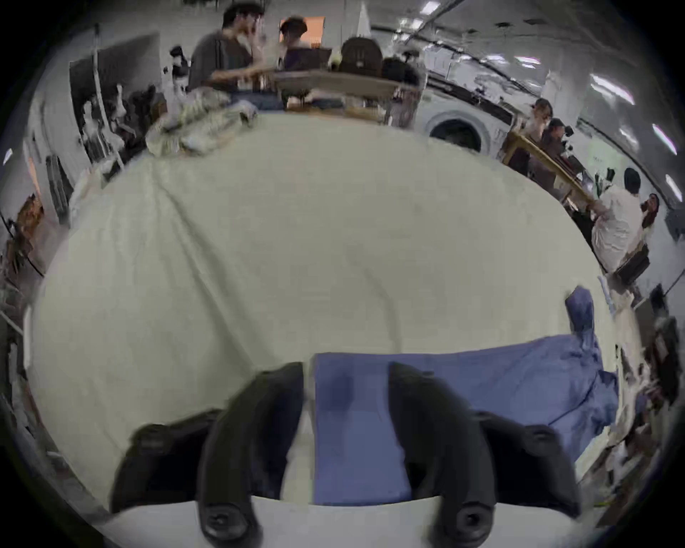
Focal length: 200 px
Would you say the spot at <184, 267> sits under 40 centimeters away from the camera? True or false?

True.

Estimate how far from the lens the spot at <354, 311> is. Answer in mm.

190 millimeters or so.

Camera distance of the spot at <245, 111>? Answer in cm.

The depth is 40.4 centimeters.

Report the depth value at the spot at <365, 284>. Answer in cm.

It's 20.8 centimeters away.

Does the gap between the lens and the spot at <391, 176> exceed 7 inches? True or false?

True.

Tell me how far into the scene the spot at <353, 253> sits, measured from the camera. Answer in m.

Looks like 0.229 meters.

